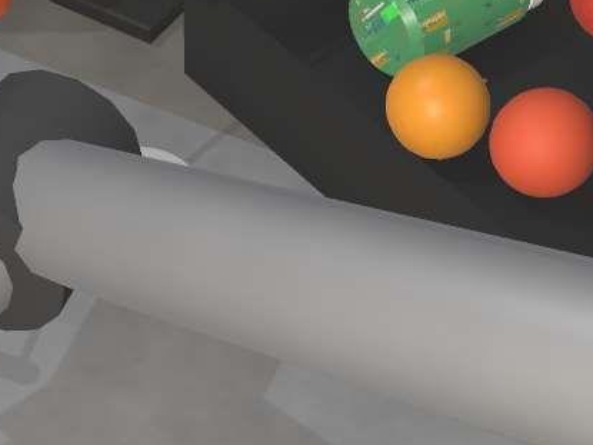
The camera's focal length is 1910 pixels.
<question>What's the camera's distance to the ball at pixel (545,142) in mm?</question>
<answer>1142</answer>
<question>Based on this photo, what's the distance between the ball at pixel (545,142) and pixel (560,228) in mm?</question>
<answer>60</answer>
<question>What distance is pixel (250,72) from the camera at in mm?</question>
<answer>1193</answer>
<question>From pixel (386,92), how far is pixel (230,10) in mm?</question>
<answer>125</answer>
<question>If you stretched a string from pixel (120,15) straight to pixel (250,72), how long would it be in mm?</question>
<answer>135</answer>
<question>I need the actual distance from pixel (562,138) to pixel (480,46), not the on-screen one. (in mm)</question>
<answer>163</answer>
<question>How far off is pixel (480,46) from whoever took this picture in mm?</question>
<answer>1287</answer>
